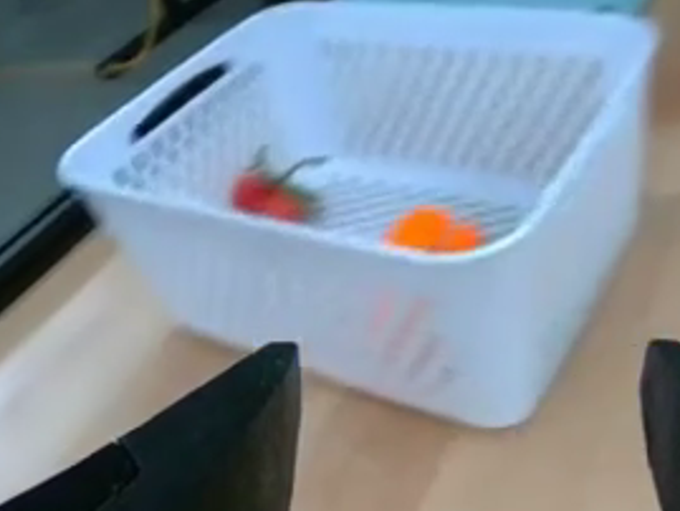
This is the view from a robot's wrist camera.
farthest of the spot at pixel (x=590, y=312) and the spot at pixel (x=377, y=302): the spot at pixel (x=590, y=312)
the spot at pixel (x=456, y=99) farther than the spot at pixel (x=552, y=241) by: 0.124 m
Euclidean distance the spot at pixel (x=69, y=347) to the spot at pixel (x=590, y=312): 0.225 m
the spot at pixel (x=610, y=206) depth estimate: 0.281 m
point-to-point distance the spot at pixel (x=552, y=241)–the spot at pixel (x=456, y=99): 0.140 m
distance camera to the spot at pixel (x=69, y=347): 0.373 m
